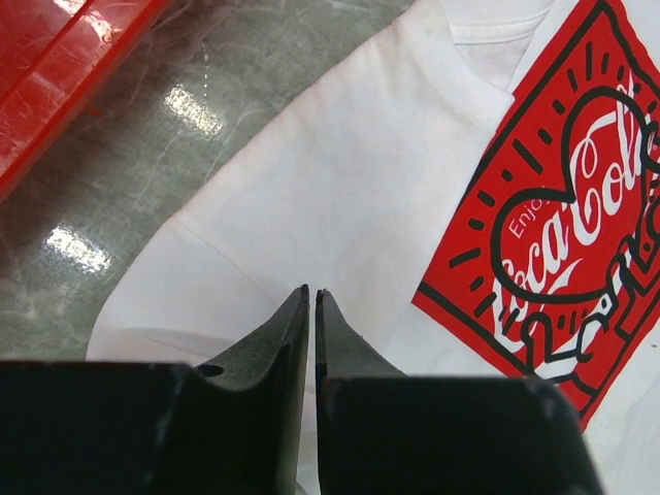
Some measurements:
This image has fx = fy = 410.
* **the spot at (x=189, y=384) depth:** 33 millimetres
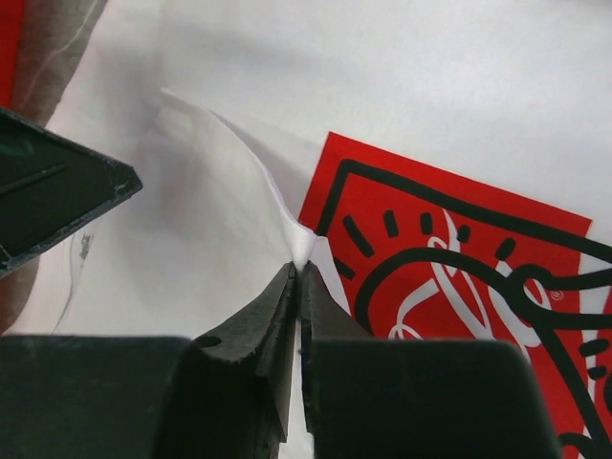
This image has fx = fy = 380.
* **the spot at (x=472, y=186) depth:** 183 millimetres
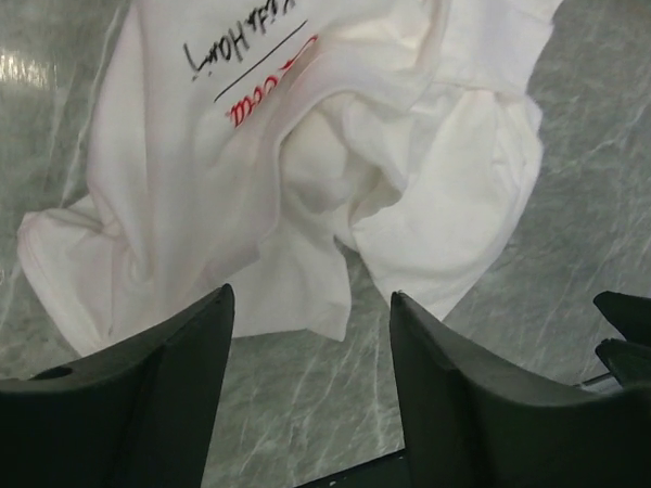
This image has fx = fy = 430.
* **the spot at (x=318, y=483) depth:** 364 millimetres
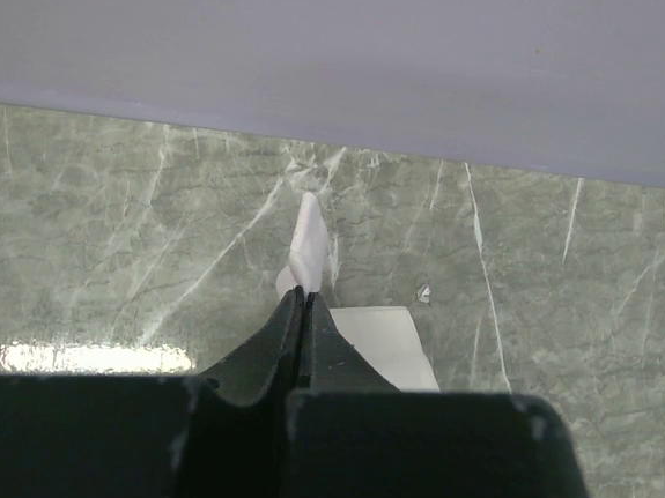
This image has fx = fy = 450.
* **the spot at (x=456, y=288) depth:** 285 millimetres
